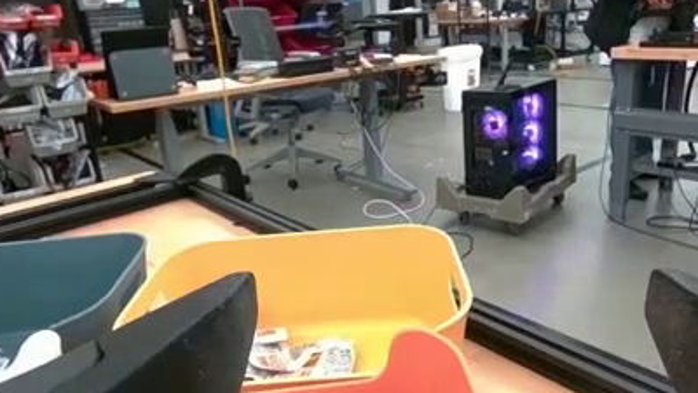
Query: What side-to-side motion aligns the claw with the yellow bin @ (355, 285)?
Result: Approximately 4.1 cm left.
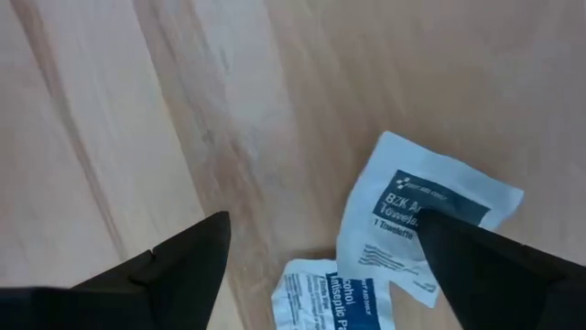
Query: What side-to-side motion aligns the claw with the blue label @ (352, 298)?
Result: Approximately 1.1 cm right.
